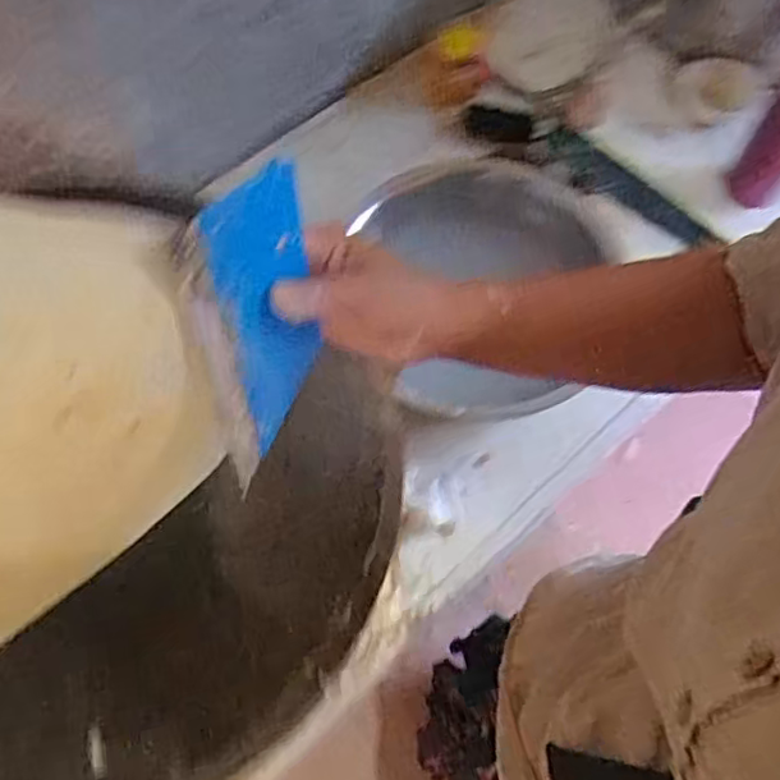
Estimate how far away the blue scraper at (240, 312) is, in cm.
39.8
